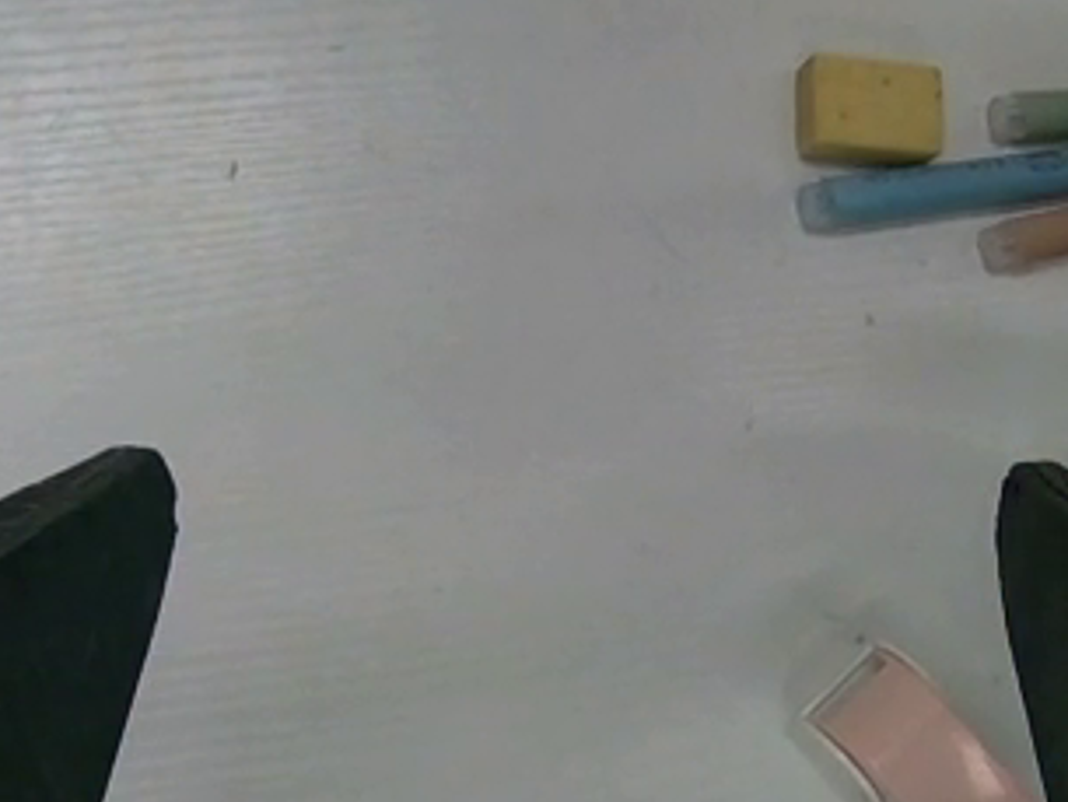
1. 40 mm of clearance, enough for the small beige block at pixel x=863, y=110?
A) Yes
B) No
A
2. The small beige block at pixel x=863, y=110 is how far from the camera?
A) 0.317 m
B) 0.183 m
A
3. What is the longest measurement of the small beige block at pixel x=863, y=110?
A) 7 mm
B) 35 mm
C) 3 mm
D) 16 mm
B
